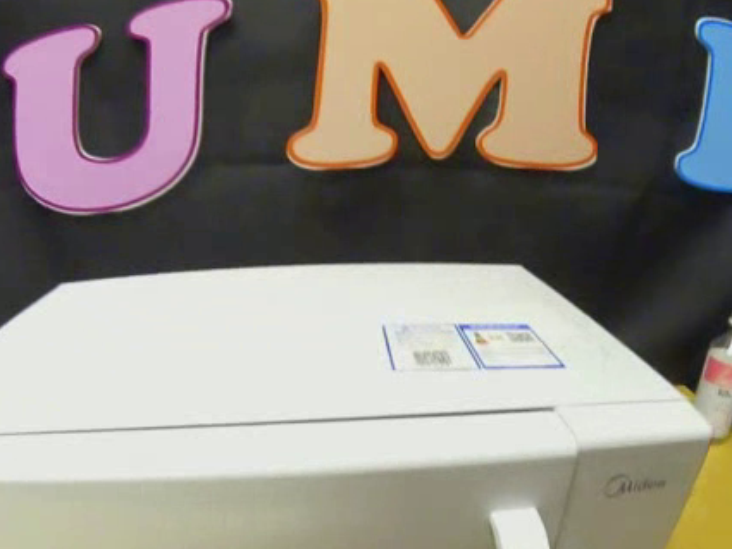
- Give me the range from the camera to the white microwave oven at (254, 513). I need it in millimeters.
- 185 millimeters.
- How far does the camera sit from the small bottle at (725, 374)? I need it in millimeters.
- 505 millimeters.
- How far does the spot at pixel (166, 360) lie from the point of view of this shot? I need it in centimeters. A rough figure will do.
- 25 centimeters.
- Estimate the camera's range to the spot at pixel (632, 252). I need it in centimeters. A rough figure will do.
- 63 centimeters.
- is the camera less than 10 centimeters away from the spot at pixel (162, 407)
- No.
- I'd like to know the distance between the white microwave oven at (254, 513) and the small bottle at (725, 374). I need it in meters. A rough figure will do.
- 0.54 meters.
